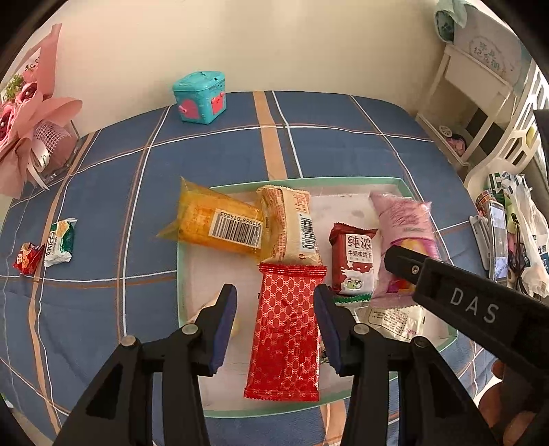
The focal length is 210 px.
<question>How wide is the yellow packet @ (212, 219), for grasping purposes (centimeters)? Round it.</question>
<answer>5</answer>
<question>Tell me the actual length of the yellow packet @ (212, 219). Answer in centimeters. Round it.</question>
<answer>8</answer>
<question>What's nearer the camera in this picture, the red snack packet @ (283, 372) or the yellow packet @ (212, 219)?</question>
<answer>red snack packet</answer>
<question>How far away does the green-rimmed tray sit from the point where this was shot (centimeters)? Round it.</question>
<answer>22</answer>
